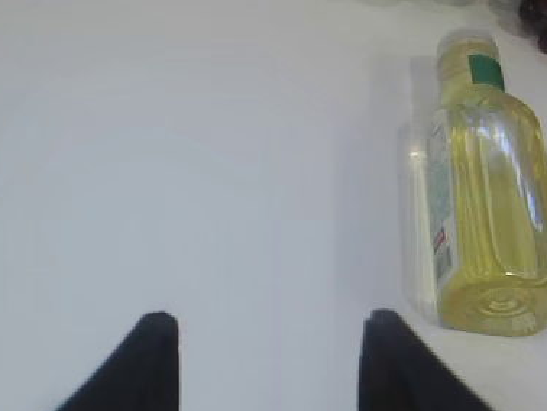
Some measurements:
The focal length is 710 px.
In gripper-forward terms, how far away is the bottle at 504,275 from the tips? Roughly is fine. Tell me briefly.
Approx. 0.21 m.
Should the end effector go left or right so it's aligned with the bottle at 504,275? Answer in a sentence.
Pretty sure it's right.
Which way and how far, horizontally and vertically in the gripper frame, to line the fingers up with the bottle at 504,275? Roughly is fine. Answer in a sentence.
Move the gripper 0.12 m to the right and 0.10 m down.
